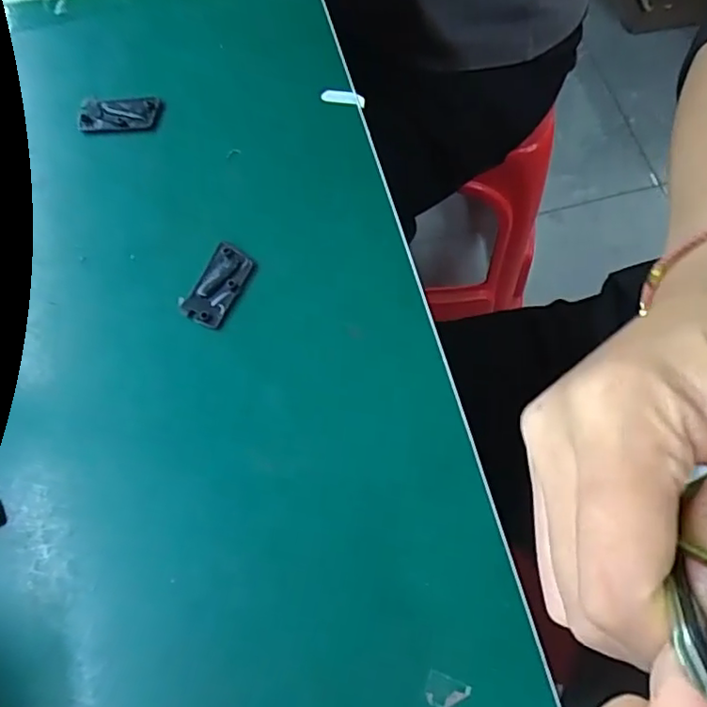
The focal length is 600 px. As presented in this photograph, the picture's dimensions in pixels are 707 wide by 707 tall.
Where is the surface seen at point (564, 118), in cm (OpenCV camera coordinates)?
(39.5, -43.9, 111.8)

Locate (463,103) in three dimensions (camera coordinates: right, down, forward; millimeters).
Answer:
(96, -216, 517)

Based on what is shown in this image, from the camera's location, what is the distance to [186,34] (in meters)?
0.282

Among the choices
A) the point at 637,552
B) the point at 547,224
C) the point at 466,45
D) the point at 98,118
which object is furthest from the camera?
the point at 547,224

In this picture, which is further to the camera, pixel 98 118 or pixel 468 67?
pixel 468 67

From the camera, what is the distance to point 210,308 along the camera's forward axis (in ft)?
0.752

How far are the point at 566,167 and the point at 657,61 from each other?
14.90 inches

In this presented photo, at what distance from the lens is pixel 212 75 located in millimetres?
275

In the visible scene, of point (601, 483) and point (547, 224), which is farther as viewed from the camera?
point (547, 224)

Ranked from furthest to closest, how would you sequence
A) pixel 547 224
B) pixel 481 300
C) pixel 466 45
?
pixel 547 224 → pixel 481 300 → pixel 466 45

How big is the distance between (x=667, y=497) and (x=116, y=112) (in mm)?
257

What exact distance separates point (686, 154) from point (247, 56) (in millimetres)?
196

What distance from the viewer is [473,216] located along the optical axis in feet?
3.452

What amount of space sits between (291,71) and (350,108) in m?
0.035

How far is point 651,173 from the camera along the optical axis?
1.122 meters

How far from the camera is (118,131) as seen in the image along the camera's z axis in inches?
10.27

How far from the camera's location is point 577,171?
43.79 inches

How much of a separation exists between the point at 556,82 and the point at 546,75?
0.062 ft

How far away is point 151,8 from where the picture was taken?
0.946 ft

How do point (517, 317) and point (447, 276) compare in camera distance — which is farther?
point (447, 276)

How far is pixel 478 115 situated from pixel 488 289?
398 millimetres

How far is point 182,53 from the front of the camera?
0.913 feet

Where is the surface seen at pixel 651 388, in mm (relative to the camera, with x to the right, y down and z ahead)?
(65, 8, 131)
